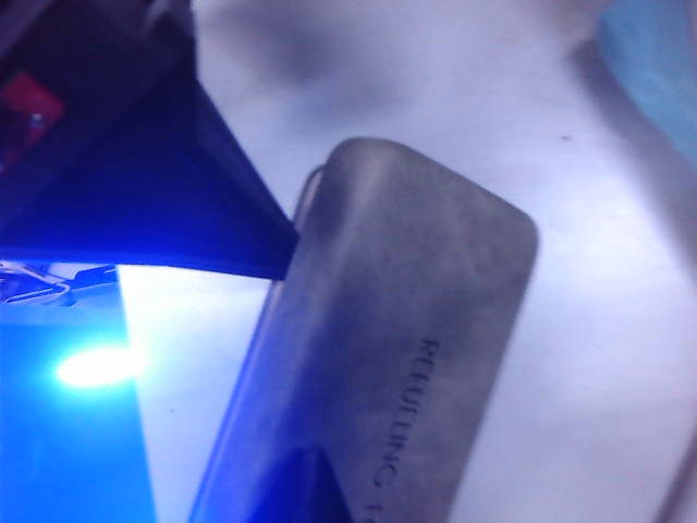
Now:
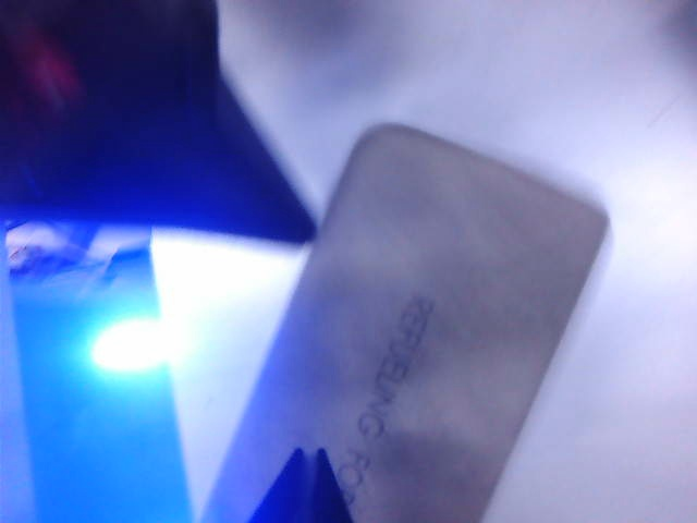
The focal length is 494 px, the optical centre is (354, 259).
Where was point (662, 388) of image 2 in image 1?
[575, 381]
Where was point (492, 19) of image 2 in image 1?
[428, 60]
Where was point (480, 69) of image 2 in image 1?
[418, 103]
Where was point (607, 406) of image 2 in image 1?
[529, 398]
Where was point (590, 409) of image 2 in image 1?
[515, 401]
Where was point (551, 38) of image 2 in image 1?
[478, 78]
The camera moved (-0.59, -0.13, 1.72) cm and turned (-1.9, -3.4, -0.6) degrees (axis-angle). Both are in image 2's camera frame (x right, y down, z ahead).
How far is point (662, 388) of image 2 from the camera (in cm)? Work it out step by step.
Same point in image 1: (575, 381)
Lens distortion: small
Corrected for the turn = (575, 381) rotated by (1.9, 3.4, 0.6) degrees = (608, 370)
Parallax in x = 608 - 662 = -54 px
Pixels from centre = 608 - 354 = 254 px
Depth = (focal length * move right - pixels from centre * move ahead) / parallax = (494 * (-0.59) - 254 * 1.72) / (-54) = (-291.46 - 436.88) / (-54) = -728.34 / (-54) = 13.5 cm
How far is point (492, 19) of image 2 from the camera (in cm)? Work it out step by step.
Same point in image 1: (428, 60)
Lens distortion: small
Corrected for the turn = (428, 60) rotated by (1.9, 3.4, 0.6) degrees = (462, 39)
Parallax in x = 462 - 492 = -30 px
Pixels from centre = 462 - 354 = 108 px
Depth = (focal length * move right - pixels from centre * move ahead) / parallax = (494 * (-0.59) - 108 * 1.72) / (-30) = (-291.46 - 185.76) / (-30) = -477.22 / (-30) = 15.9 cm
